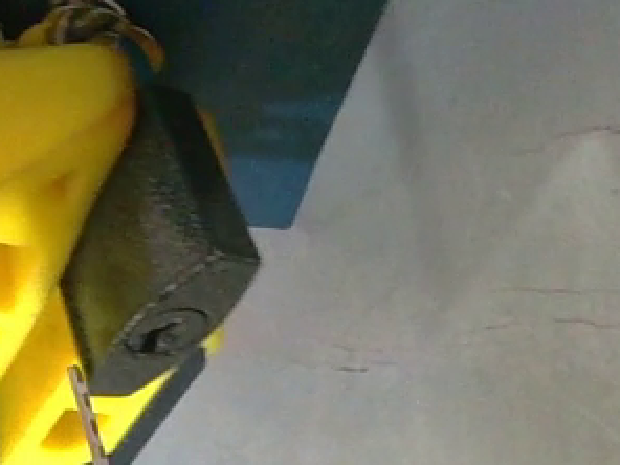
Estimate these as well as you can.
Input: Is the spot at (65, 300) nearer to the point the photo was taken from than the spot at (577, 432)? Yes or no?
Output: yes
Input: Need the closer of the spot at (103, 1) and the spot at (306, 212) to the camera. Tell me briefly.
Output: The spot at (103, 1) is closer to the camera.
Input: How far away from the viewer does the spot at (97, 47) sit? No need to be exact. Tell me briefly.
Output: I'd estimate 4 inches.
